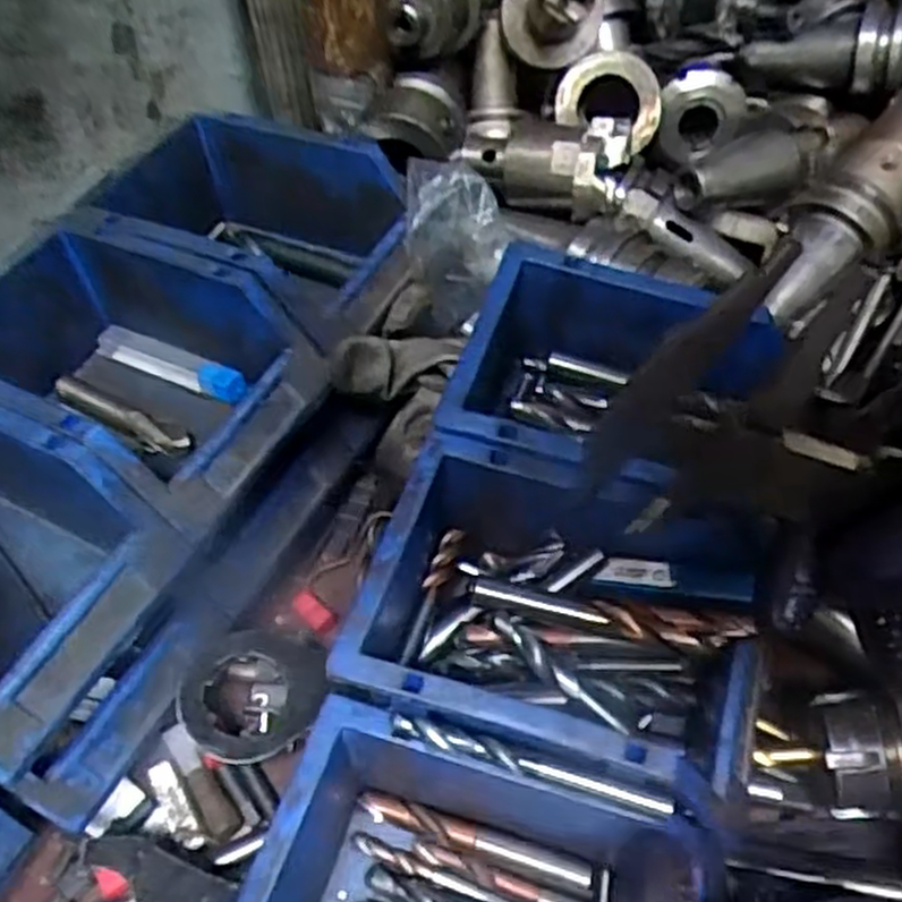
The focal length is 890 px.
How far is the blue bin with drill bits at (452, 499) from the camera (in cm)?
33.9
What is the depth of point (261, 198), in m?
0.434
